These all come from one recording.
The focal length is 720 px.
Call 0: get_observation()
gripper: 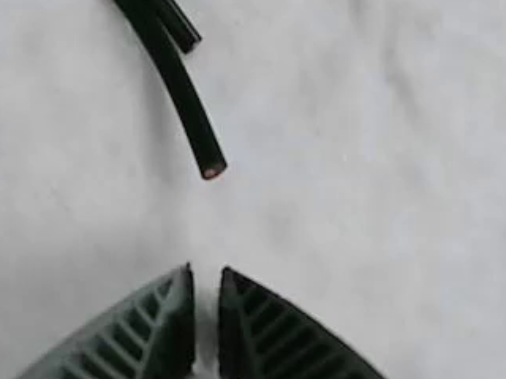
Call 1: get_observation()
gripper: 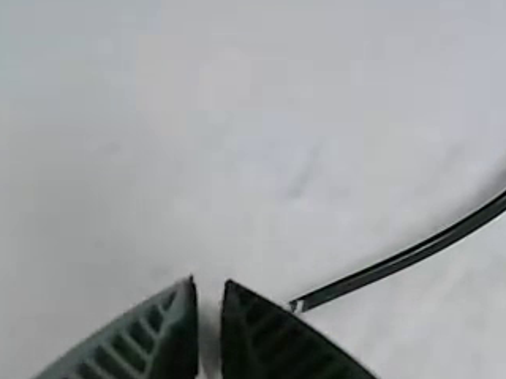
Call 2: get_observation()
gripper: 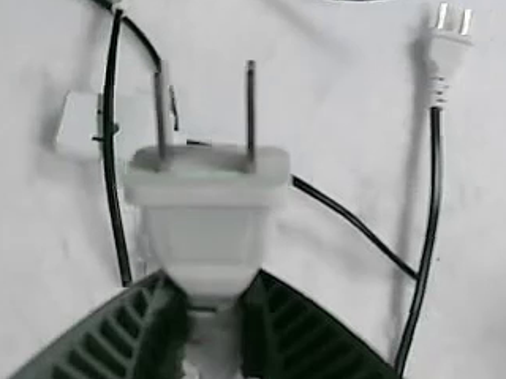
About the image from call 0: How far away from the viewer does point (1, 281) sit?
Approximately 15.7 centimeters.
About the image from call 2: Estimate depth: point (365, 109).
33.4 centimeters.
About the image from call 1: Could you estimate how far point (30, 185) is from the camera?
It's about 21.5 centimeters away.
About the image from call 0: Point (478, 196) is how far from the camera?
Somewhere near 16.0 centimeters.
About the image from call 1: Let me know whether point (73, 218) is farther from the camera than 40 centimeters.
No.
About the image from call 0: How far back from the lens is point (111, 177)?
It's 15.8 centimeters away.
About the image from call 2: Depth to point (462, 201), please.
That's 33.8 centimeters.
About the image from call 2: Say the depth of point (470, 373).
Approximately 33.3 centimeters.
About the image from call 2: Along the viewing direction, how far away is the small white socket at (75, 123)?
The small white socket at (75, 123) sits about 31.6 centimeters away.
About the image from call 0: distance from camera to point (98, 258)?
I'd estimate 15.7 centimeters.
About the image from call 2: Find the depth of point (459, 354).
Roughly 33.3 centimeters from the viewpoint.
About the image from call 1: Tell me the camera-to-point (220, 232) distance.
The camera is 20.5 centimeters from point (220, 232).
